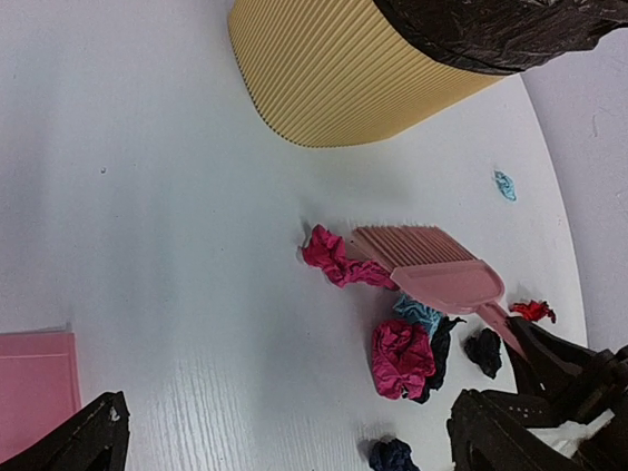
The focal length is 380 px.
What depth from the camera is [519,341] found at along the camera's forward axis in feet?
0.770

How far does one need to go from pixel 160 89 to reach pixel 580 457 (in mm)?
414

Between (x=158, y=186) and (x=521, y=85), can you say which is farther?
(x=521, y=85)

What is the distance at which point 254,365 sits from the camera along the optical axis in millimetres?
280

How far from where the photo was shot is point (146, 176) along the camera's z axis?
27.2cm

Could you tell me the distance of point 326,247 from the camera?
1.049 feet

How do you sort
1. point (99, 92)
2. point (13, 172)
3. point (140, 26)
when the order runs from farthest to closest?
point (140, 26), point (99, 92), point (13, 172)

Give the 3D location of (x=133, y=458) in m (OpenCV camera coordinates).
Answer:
(-0.125, 0.160, 0.216)

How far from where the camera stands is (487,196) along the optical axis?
1.609 ft

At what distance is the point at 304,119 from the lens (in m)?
0.311

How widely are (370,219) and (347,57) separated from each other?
17.5 cm

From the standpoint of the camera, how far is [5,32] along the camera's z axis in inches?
8.85

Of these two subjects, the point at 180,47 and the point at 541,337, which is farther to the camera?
the point at 180,47

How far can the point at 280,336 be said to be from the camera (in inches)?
11.65

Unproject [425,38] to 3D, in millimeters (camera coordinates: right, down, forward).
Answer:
(67, -114, 195)

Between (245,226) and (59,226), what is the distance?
147mm

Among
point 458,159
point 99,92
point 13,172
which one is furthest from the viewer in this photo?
point 458,159

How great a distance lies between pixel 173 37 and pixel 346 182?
22.2 cm

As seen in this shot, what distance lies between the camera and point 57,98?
24.5 centimetres

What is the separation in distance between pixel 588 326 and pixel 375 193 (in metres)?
0.596

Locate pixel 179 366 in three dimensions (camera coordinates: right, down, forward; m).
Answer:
(-0.096, 0.096, 0.252)

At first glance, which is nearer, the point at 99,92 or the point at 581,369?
the point at 581,369

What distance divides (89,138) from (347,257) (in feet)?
0.797
